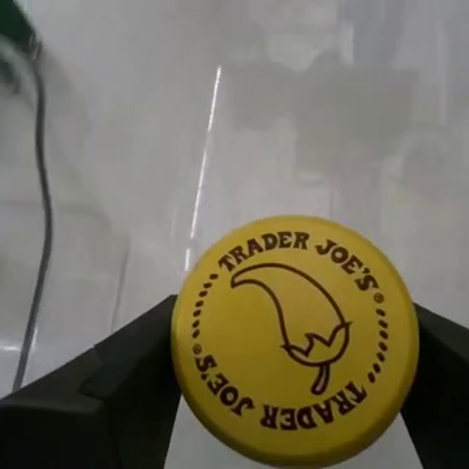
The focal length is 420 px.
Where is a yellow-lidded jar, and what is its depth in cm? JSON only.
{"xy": [296, 330], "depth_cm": 7.9}
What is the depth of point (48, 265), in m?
0.222
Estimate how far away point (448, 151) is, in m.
0.234
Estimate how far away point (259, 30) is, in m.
0.270
